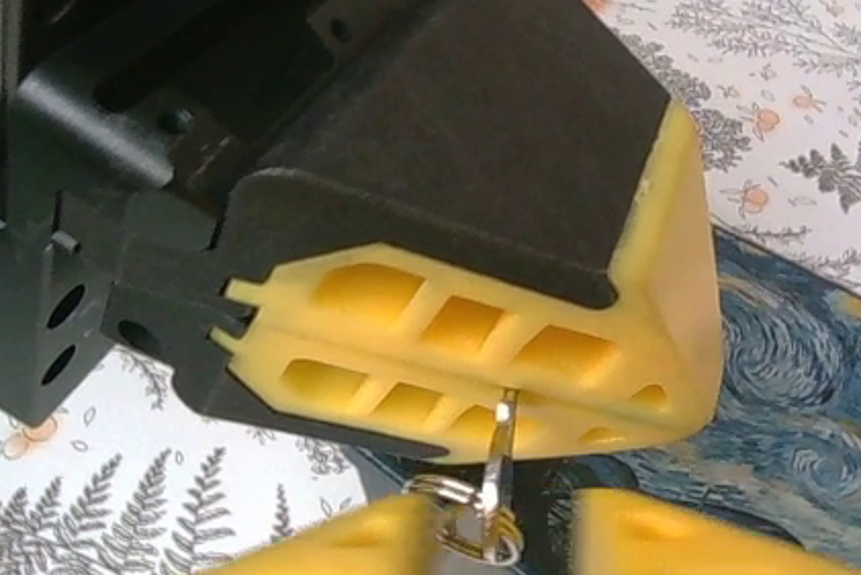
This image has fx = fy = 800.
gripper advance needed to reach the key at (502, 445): 0.9 cm
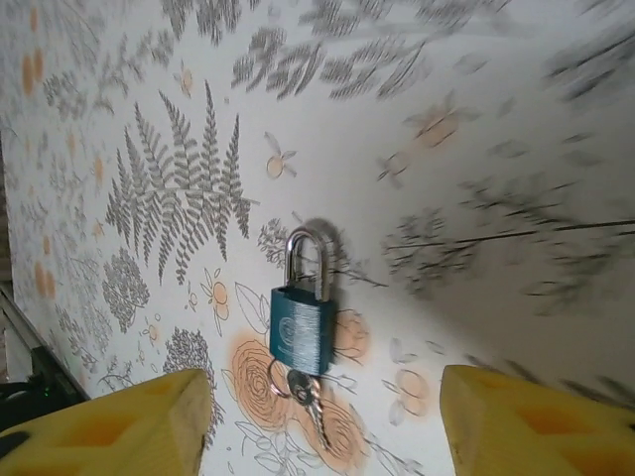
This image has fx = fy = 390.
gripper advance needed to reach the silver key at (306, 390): 3.5 cm
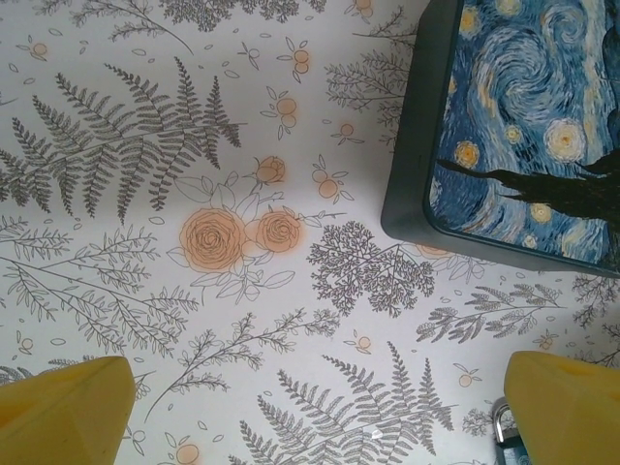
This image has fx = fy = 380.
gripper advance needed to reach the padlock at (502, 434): 9.5 cm
